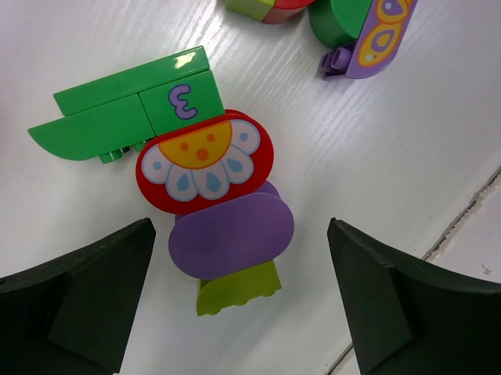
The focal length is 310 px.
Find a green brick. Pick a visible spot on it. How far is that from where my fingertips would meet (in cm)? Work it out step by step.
Where the fingertips would meet: pixel (239, 226), depth ≈ 14.9 cm
Green brick: pixel (124, 83), depth ≈ 12.4 cm
Forward = object depth − fingertip depth = 12.4 − 14.9 = -2.5 cm
Right of the fingertips ≈ -4.6 cm
Down from the fingertips ≈ -6.1 cm
Distance = √(forward² + right² + down²) = √((-2.5)² + (-4.6)² + (-6.1)²) = 8.0 cm
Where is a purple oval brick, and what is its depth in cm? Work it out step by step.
Pixel: (225, 238)
Edges: (172, 256), (292, 216)
Span in pixels = √((292 − 172)² + (256 − 216)²) = 126 px
Real span ≈ 6.2 cm
Distance = focal length × real span / span in pixels = 310 × 6.2 / 126 = 15.3 cm
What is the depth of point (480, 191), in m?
0.20
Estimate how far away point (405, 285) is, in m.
0.07
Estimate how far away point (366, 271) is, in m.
0.10
